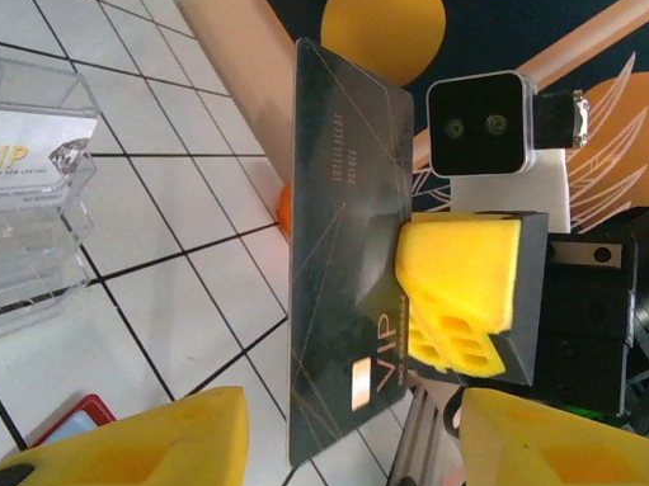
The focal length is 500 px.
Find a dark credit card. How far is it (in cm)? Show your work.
Location: (353, 116)
Edges: (344, 436), (355, 67)
Span in the image = sqrt((355 - 344)^2 + (436 - 67)^2) = 369 px
True span: about 8.3 cm
Depth = focal length * true span / span in the image = 500 * 8.3 / 369 = 11.2 cm
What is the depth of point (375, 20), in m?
0.71
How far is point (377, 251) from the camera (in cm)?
12.6
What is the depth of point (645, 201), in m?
0.65
